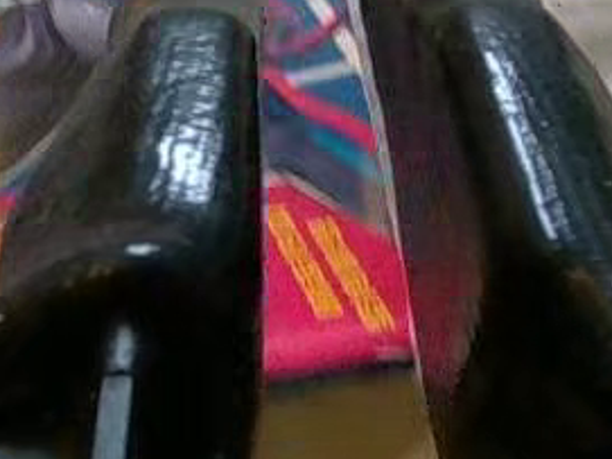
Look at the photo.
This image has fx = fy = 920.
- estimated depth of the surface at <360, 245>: 19.9 centimetres
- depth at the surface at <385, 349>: 19.1 centimetres
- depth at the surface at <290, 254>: 20.0 centimetres
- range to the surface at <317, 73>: 21.7 centimetres
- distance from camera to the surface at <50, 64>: 22.5 centimetres
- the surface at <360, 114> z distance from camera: 21.3 centimetres
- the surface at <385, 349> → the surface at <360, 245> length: 2.3 centimetres
